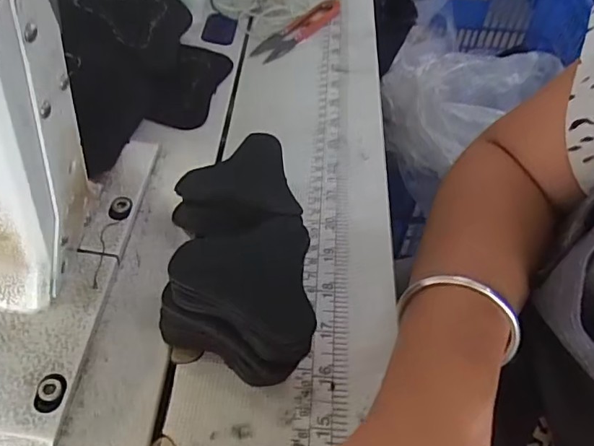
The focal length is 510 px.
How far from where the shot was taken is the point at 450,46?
1235 millimetres

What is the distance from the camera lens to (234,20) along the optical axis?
510 millimetres

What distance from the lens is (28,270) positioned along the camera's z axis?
0.790 feet

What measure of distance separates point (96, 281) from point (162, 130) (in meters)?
0.132

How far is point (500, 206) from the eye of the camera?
298 mm

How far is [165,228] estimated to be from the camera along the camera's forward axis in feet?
1.020

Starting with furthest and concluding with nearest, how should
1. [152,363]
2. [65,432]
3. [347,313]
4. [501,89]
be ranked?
[501,89] → [347,313] → [152,363] → [65,432]

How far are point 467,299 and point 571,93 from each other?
125 millimetres

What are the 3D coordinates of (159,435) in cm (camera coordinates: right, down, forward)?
(-6.4, 10.0, 24.0)

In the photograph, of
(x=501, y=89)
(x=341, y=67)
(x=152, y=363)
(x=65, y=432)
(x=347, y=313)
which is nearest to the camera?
(x=65, y=432)

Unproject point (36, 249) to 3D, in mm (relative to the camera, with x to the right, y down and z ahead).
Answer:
(-119, 12, 233)

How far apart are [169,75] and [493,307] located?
295mm

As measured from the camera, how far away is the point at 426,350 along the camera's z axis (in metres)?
0.231

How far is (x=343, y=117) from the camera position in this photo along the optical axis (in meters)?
0.406

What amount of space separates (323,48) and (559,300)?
1.043ft

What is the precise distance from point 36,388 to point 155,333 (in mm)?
59

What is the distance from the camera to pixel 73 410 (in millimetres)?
233

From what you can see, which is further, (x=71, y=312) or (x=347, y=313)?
(x=347, y=313)

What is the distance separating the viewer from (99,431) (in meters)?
0.229

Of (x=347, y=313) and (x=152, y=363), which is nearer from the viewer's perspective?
(x=152, y=363)

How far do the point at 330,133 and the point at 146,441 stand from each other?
24.8cm

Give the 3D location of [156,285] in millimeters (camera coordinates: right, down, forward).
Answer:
(-78, 35, 283)

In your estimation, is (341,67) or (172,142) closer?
(172,142)
